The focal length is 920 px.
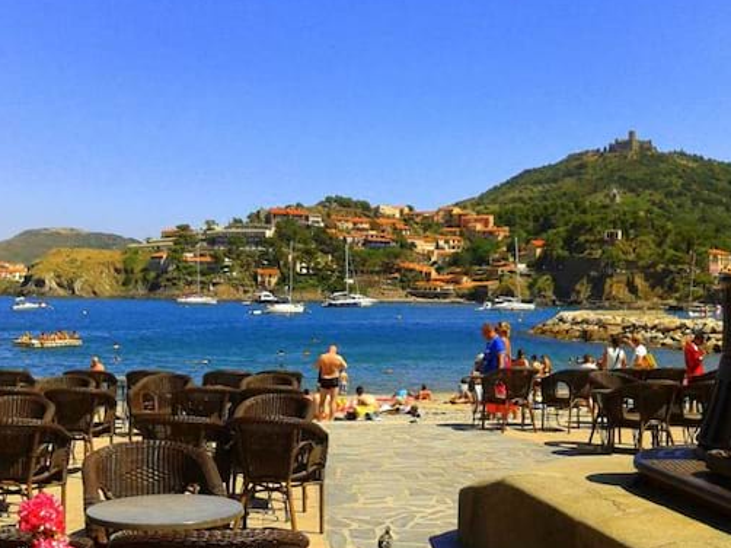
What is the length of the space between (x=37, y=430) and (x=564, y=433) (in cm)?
721

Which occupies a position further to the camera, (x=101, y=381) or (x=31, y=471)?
(x=101, y=381)

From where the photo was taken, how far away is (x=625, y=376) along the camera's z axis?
33.2ft

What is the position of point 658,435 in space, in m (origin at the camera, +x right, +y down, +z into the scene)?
(3.08, 1.69, 9.62)

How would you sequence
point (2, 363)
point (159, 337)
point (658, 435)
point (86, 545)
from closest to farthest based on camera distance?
point (86, 545) < point (658, 435) < point (2, 363) < point (159, 337)

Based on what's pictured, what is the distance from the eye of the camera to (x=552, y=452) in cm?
939

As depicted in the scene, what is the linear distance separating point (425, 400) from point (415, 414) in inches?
266

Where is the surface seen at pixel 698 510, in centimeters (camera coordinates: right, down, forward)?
(148, 105, 407)

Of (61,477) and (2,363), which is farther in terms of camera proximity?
(2,363)

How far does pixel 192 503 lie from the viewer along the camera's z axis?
13.4 feet

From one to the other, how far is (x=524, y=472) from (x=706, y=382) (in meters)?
4.58

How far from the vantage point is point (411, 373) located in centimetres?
3918

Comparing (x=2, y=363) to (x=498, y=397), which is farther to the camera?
(x=2, y=363)

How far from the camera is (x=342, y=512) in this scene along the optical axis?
6.56 metres

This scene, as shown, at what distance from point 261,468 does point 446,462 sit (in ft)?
10.8

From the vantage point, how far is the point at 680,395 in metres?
8.85

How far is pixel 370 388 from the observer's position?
104 ft

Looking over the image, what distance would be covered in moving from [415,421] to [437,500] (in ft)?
19.3

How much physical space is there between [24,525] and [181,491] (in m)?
2.07

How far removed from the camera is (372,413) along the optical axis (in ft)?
46.7

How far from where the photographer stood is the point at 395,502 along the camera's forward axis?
6880 millimetres

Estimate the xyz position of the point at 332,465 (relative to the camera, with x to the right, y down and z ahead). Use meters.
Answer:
(-0.30, 1.77, 8.59)

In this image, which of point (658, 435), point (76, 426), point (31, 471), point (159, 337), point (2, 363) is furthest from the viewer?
point (159, 337)
